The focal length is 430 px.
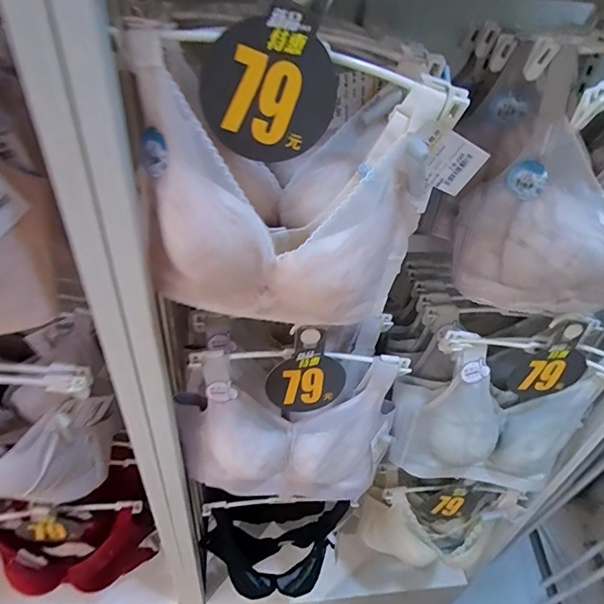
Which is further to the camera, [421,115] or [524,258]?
[524,258]

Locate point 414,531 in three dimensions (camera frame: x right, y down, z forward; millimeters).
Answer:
(206, 420, 790)

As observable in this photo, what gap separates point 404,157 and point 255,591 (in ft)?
2.71

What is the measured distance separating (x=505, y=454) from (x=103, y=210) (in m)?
0.64

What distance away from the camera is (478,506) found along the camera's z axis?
0.83 meters

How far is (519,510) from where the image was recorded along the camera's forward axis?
824 mm

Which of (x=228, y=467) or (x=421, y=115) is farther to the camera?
(x=228, y=467)

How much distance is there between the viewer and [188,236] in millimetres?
337

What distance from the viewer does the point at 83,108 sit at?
30.0 cm

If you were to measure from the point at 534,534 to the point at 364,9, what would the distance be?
144.1 cm

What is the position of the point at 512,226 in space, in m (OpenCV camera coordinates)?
(0.220, -0.080, 0.452)

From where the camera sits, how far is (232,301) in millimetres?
426

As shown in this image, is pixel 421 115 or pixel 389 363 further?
pixel 389 363

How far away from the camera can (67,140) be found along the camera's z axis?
307 mm

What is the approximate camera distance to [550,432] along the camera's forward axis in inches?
24.33

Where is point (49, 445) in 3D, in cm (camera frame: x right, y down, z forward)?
(-30.6, 17.4, 52.3)

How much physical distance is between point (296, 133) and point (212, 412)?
0.37m

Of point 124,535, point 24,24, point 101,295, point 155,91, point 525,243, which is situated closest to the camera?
point 24,24

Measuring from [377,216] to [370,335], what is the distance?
285 mm

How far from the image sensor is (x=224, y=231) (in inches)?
13.11

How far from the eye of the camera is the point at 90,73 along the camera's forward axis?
0.948 ft

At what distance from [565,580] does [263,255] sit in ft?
4.62

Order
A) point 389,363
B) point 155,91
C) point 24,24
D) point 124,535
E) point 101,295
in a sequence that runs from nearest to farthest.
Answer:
point 24,24
point 155,91
point 101,295
point 389,363
point 124,535
